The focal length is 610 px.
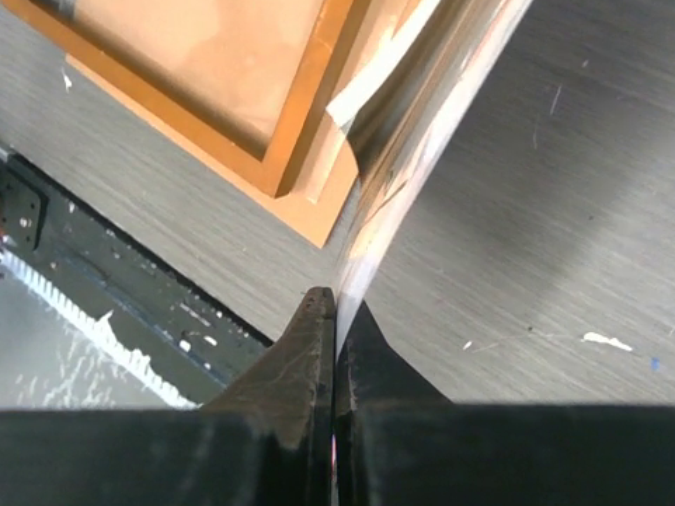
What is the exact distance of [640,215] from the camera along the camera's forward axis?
0.338m

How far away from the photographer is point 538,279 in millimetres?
378

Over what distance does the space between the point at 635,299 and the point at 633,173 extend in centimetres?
7.5

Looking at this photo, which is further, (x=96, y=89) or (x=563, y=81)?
(x=96, y=89)

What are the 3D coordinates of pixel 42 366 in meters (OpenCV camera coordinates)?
(-0.330, 0.127, 0.688)

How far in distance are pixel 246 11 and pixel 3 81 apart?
0.316 meters

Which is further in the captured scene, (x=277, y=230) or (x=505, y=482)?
(x=277, y=230)

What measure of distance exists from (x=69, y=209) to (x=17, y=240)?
9.1 centimetres

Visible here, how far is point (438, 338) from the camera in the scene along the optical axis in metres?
0.426

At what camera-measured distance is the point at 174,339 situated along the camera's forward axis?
56.6 cm

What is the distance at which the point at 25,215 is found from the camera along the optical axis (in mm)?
621

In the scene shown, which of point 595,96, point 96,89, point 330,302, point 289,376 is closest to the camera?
point 289,376

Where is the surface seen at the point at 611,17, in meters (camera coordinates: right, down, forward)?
(0.148, -0.128, 0.319)

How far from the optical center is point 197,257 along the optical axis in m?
0.527

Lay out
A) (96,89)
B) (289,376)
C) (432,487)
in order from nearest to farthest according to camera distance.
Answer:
(432,487), (289,376), (96,89)

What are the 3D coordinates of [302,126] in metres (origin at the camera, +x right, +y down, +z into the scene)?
(-0.024, -0.087, 0.415)

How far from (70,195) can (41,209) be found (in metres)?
0.042

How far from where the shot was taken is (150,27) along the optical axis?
479 millimetres

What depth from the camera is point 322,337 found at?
10.8 cm

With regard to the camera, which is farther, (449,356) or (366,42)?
(449,356)

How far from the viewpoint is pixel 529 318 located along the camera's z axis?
0.388 meters

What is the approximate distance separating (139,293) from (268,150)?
226mm

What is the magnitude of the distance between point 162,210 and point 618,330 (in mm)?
374
